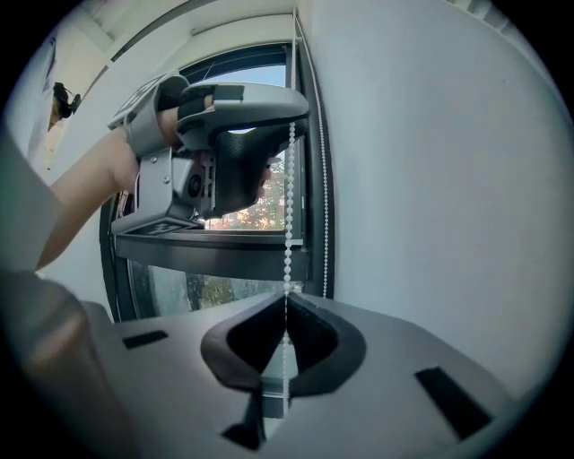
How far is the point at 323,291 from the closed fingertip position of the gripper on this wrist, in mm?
126

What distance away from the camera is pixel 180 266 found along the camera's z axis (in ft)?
0.874

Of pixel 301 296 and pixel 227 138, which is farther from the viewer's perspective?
pixel 227 138

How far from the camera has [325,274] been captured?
20.3 centimetres

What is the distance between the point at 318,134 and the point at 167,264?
446 millimetres

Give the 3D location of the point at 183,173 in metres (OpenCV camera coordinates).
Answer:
(-0.084, -0.044, 0.089)

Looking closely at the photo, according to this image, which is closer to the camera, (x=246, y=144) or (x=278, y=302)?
(x=278, y=302)

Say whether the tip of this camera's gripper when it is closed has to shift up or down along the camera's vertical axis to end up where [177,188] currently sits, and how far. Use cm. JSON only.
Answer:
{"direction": "up", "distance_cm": 8.4}

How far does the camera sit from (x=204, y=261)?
26.3 centimetres

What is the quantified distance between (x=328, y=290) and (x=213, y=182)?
21.7 centimetres

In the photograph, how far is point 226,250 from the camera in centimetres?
26.0

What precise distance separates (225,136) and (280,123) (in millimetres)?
56

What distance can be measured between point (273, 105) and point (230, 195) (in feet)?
0.314

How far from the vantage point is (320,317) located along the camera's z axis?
5.2 cm

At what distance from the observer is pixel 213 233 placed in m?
0.261

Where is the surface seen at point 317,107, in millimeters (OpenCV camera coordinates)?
(59, -241, 216)

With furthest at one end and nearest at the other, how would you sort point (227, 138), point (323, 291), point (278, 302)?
1. point (323, 291)
2. point (227, 138)
3. point (278, 302)

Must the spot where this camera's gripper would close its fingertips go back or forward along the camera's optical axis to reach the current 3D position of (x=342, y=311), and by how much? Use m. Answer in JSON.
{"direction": "back", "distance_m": 0.052}

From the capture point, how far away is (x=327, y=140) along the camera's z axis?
0.213 m

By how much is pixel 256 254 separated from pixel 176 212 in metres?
0.178

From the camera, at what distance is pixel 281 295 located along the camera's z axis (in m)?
0.080

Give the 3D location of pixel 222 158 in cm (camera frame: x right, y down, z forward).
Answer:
(-6.4, -6.9, 11.9)

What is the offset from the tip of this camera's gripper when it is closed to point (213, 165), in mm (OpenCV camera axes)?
(-67, -115, 12)

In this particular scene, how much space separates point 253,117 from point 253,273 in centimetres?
25.0

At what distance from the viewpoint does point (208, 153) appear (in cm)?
11.7

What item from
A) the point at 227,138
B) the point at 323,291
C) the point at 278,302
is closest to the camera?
the point at 278,302
